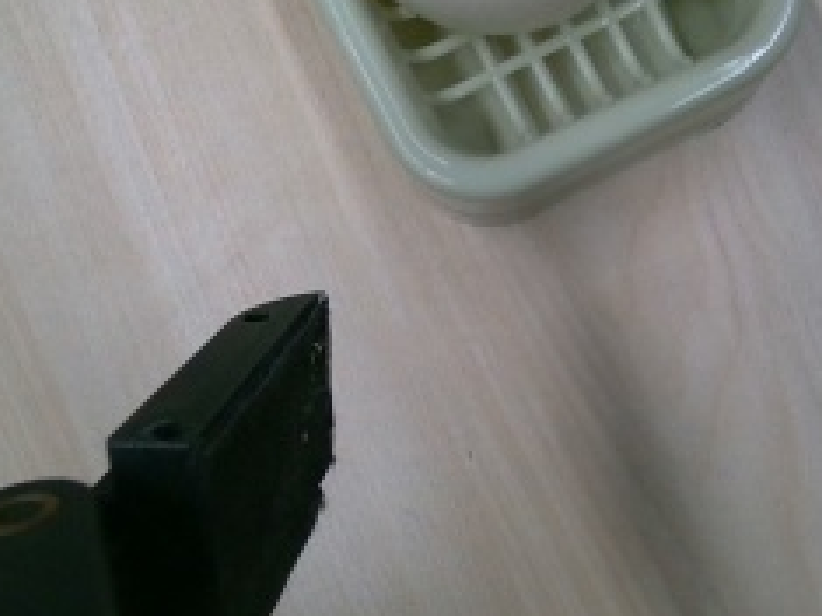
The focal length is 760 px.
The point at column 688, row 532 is 0.0 centimetres above the work surface.
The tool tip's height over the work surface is 6.1 centimetres.
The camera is 17.3 centimetres above the work surface.
